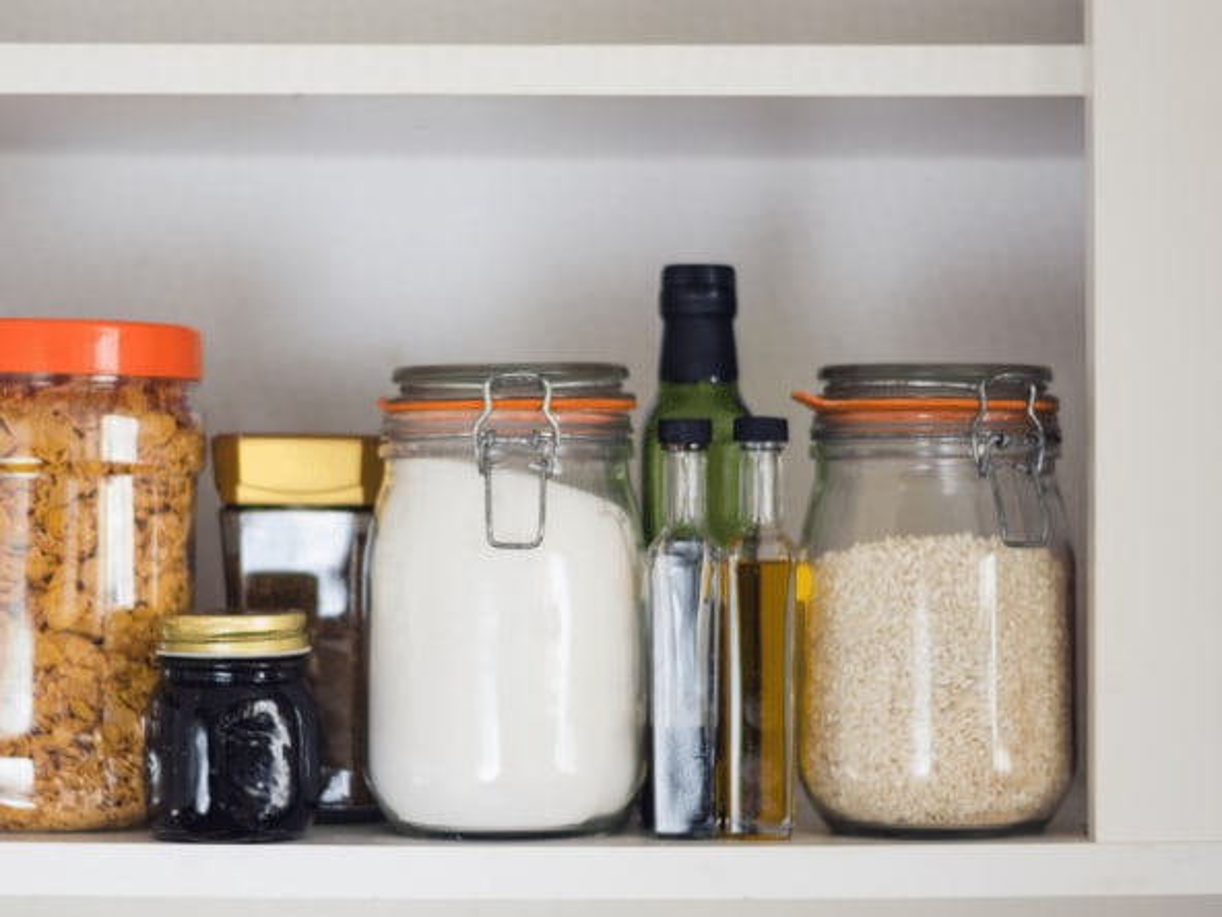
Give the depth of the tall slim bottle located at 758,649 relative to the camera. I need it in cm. 104.9
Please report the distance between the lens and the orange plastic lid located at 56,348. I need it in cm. 104.5
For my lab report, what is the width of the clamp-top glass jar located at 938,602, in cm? 9.9
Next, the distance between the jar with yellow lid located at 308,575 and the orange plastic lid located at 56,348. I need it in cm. 13.8
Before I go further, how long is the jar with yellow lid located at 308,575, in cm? 15.4
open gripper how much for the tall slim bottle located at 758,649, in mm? 28
